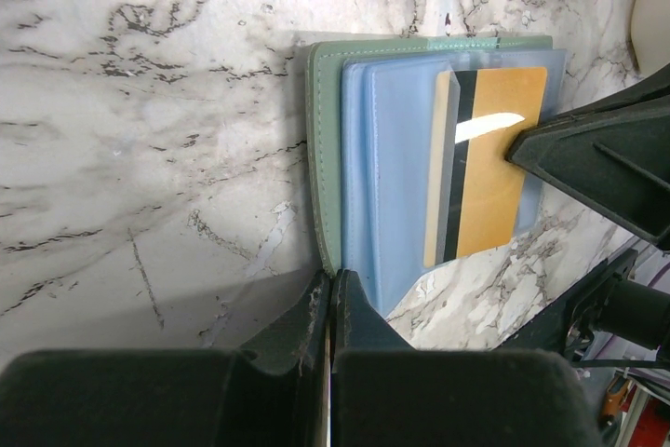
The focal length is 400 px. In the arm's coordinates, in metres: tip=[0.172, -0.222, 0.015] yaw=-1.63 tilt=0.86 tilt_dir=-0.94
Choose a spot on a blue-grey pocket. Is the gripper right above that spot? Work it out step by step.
Blue-grey pocket: at (391, 186)
Spot straight below the gripper: (326, 273)
Error right in the picture ≈ 0.018 m
Error up in the picture ≈ 0.033 m
Picture right, in the arm's axes = (cos(yaw), sin(yaw)) = (cos(-1.63), sin(-1.63)) = (-0.059, -0.998)
Picture up, in the arm's axes = (-sin(yaw), cos(yaw)) = (0.998, -0.059)
Move = error right · picture right + error up · picture up = 0.018 · (-0.059, -0.998) + 0.033 · (0.998, -0.059) = (0.032, -0.020) m
New position = tip + move = (0.172, -0.222) + (0.032, -0.020) = (0.204, -0.242) m
Length of the move = √(0.032² + (-0.020)²) = 0.038 m
Lined up (within 0.02 m)? 0.038 ≥ 0.02, so no
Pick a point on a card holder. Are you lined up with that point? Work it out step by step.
Card holder: at (324, 158)
Spot straight below the gripper: (326, 273)
Error right in the picture ≈ -0.008 m
Error up in the picture ≈ 0.047 m
Picture right, in the arm's axes = (cos(yaw), sin(yaw)) = (cos(-1.63), sin(-1.63)) = (-0.059, -0.998)
Picture up, in the arm's axes = (-sin(yaw), cos(yaw)) = (0.998, -0.059)
Move = error right · picture right + error up · picture up = -0.008 · (-0.059, -0.998) + 0.047 · (0.998, -0.059) = (0.047, 0.005) m
New position = tip + move = (0.172, -0.222) + (0.047, 0.005) = (0.219, -0.217) m
Length of the move = √(0.047² + 0.005²) = 0.047 m
Lined up (within 0.02 m)? 0.047 ≥ 0.02, so no
